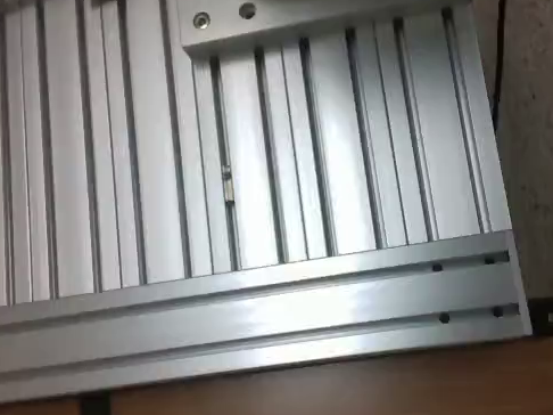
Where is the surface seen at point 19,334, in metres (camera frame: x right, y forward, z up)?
(-0.164, 0.453, -0.081)

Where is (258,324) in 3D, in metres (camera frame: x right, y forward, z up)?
(-0.011, 0.414, -0.070)

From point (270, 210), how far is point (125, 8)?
180mm

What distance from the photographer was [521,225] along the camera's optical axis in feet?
3.754

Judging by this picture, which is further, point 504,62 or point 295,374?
point 504,62

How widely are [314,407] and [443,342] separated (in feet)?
0.362

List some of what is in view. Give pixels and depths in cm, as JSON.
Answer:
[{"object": "ribbed metal plate", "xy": [314, 173], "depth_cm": 42.5}]

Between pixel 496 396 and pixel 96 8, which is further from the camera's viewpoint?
pixel 96 8

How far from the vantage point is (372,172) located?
42.2 cm

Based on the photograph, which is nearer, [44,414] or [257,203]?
[257,203]

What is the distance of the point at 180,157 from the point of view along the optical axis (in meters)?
0.455

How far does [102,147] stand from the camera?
18.40 inches

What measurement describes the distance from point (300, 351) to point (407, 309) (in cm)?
6.8

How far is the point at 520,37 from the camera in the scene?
3.974ft

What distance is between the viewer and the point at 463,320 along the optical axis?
15.35 inches

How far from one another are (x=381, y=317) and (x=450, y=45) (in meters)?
0.173

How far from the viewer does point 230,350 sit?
420 millimetres

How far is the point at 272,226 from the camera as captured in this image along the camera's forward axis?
424 millimetres
